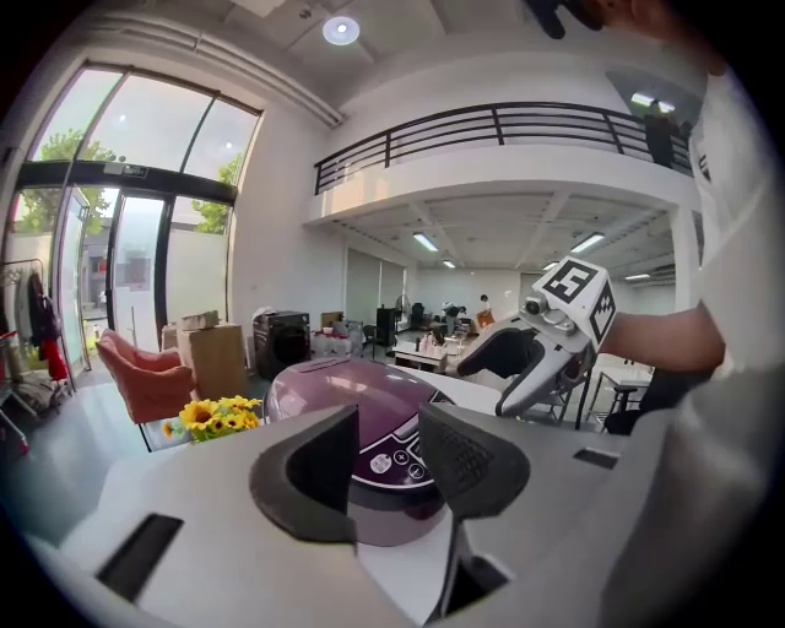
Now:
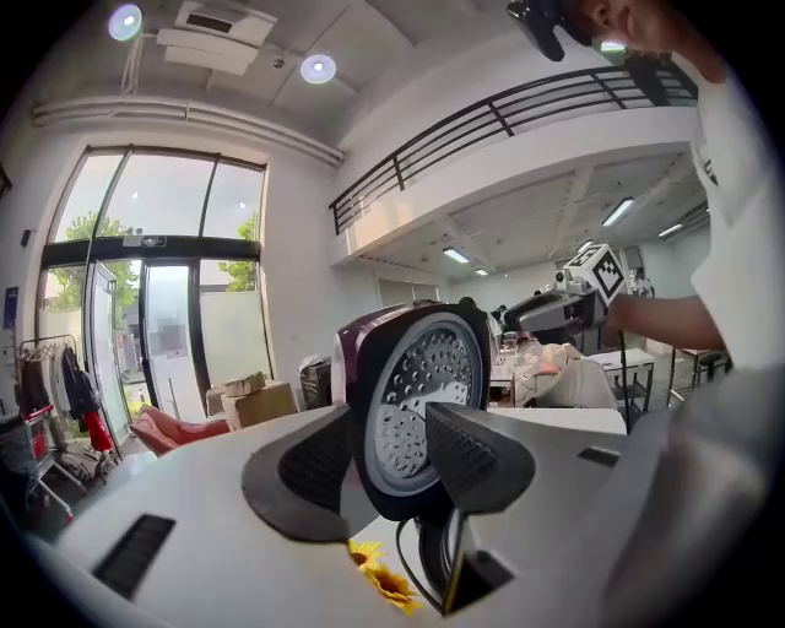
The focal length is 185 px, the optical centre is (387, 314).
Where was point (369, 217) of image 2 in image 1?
[350, 185]
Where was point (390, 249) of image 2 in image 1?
[364, 221]
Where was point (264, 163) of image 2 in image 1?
[261, 109]
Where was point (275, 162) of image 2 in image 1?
[272, 110]
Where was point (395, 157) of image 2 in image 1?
[389, 134]
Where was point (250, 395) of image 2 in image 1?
[204, 330]
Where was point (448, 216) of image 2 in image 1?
[424, 203]
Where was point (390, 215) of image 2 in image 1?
[369, 188]
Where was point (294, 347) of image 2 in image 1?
[253, 297]
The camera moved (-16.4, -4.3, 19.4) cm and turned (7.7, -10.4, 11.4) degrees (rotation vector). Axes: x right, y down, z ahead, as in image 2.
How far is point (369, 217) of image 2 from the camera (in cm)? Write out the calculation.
Same point in image 1: (350, 185)
Lens distortion: too large to triangulate
Depth ≈ 251.0 cm
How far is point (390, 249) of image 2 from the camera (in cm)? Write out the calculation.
Same point in image 1: (364, 221)
Lens distortion: small
With the camera's turn undone = (364, 221) rotated by (-7.7, 10.4, -11.4) degrees = (384, 254)
Shift in x = 384 − 390 = -6 px, too small to triangulate
Depth ≈ 366.6 cm
